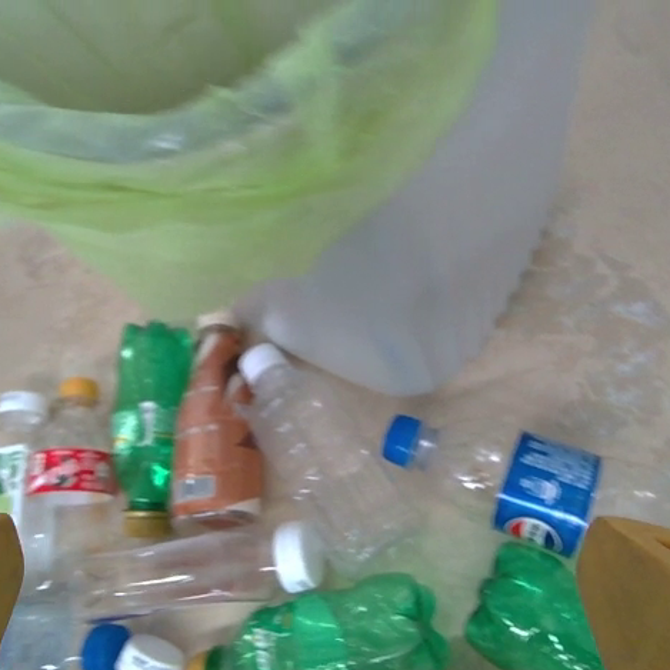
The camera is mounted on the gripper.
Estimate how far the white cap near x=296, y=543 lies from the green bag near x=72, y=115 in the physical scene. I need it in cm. 26.7
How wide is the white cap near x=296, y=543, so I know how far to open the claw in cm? 2.9
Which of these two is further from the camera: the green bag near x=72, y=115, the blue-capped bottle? blue-capped bottle
